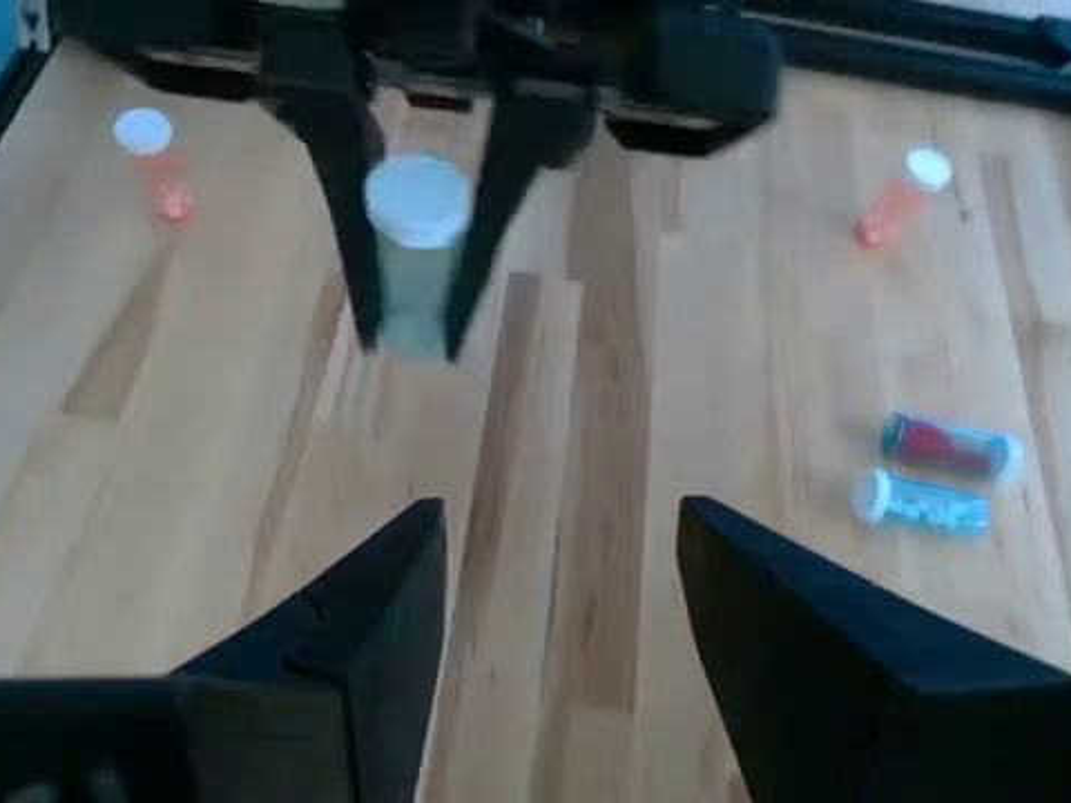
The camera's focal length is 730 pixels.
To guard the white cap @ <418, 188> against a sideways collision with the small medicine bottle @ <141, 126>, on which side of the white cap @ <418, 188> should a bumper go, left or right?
left
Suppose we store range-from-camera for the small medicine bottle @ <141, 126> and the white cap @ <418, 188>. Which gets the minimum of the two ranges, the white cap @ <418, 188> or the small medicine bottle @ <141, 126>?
the white cap
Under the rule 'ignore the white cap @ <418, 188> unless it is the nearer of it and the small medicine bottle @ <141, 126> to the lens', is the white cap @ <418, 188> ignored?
no
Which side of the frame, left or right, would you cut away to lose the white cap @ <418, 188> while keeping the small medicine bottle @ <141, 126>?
right
